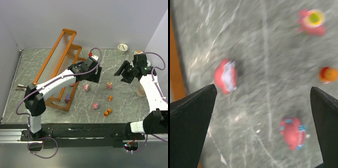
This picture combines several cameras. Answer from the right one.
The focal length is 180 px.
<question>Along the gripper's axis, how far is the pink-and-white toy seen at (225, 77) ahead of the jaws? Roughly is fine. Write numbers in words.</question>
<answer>Three inches</answer>
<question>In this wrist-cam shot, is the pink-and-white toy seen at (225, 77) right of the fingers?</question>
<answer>Nope</answer>
